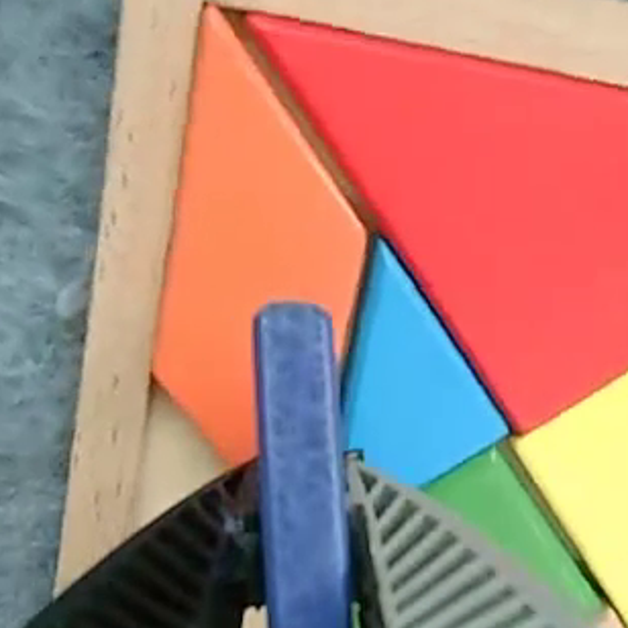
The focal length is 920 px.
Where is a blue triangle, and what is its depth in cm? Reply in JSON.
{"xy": [421, 414], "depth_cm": 12.8}
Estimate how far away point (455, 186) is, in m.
0.12
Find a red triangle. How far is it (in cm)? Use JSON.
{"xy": [573, 221], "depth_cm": 12.2}
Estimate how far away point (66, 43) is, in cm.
11.9
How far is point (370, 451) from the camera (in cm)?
13.0
